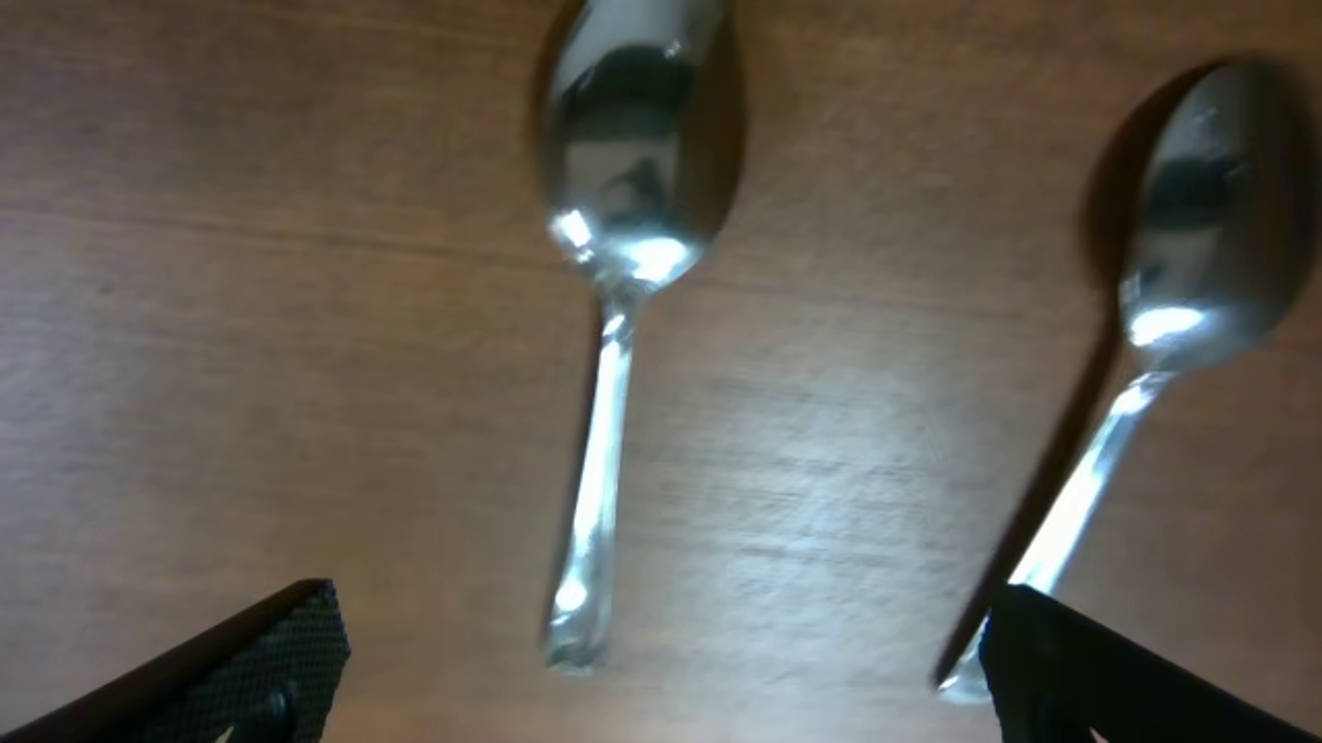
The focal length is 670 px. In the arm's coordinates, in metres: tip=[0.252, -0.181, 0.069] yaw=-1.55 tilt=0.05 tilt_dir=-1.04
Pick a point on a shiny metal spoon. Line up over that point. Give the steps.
Shiny metal spoon: pixel (1219, 267)
Spot straight below the gripper: (642, 382)
Gap right in the image ≈ 0.125 m
Gap up in the image ≈ 0.033 m
Image right, in the arm's axes = (cos(yaw), sin(yaw)) = (cos(-1.55), sin(-1.55)) = (0.021, -1.000)
Image up, in the arm's axes = (-sin(yaw), cos(yaw)) = (1.000, 0.021)
Move = gap right × image right + gap up × image up = 0.125 × (0.021, -1.000) + 0.033 × (1.000, 0.021) = (0.036, -0.124) m
New position = tip + move = (0.252, -0.181) + (0.036, -0.124) = (0.288, -0.305) m
Length of the move = √(0.036² + (-0.124)²) = 0.129 m
Lined up before the move (within 0.02 m)? 0.129 ≥ 0.02, so no
